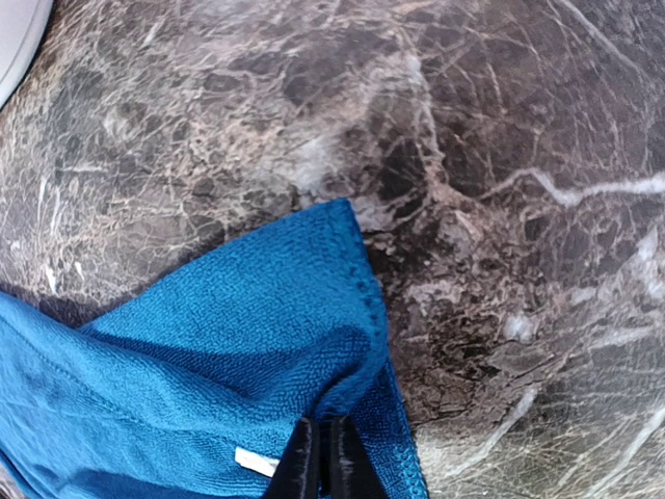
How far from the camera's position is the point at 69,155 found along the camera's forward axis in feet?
0.413

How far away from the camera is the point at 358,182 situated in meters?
0.090

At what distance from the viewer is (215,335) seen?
106mm

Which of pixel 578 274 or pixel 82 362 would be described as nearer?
pixel 578 274

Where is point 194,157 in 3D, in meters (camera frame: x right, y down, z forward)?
(-0.040, -0.029, 0.105)

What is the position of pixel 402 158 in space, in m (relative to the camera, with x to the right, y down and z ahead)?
(0.020, -0.023, 0.086)

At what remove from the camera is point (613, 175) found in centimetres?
6.9

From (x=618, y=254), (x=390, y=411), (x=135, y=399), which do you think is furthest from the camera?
(x=135, y=399)

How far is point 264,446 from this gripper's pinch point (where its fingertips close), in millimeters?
25

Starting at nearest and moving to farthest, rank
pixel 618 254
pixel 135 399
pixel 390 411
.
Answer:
1. pixel 618 254
2. pixel 390 411
3. pixel 135 399

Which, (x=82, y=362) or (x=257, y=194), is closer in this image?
(x=257, y=194)

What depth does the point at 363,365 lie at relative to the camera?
0.301 ft

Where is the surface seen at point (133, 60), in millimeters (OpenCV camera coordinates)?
(-71, -71, 108)

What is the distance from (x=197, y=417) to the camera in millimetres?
104

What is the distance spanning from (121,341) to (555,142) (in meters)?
0.158

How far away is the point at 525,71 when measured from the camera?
0.072 m

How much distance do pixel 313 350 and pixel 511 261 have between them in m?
0.058

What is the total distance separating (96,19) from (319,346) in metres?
0.163

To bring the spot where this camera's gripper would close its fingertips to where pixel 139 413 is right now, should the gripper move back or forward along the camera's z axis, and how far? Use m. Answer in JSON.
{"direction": "forward", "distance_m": 0.024}

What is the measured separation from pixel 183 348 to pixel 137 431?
6.5 centimetres

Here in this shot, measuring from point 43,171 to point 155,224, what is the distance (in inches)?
3.44

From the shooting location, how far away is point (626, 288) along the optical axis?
7.1 centimetres

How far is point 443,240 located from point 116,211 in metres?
0.114

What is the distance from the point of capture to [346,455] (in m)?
0.071

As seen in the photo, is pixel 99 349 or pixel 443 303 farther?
pixel 99 349

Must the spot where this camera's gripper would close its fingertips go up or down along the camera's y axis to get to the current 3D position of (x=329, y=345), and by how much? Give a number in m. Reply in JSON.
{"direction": "up", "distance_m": 0.026}

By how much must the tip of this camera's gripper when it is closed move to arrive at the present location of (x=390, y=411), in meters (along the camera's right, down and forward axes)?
(0.019, -0.006, 0.000)
